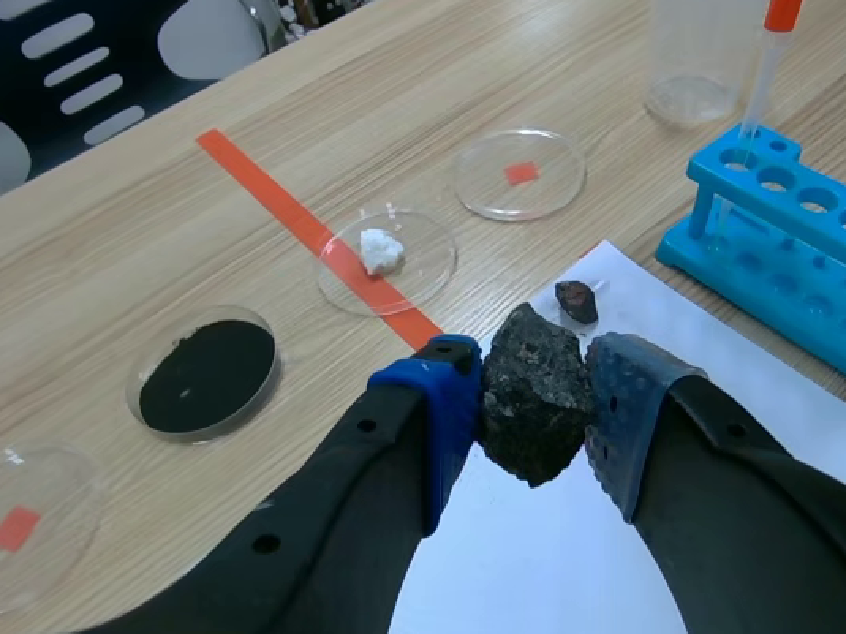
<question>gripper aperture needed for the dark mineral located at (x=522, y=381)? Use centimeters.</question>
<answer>~2.3 cm</answer>
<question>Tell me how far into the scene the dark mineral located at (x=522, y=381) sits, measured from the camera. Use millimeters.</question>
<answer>~115 mm</answer>
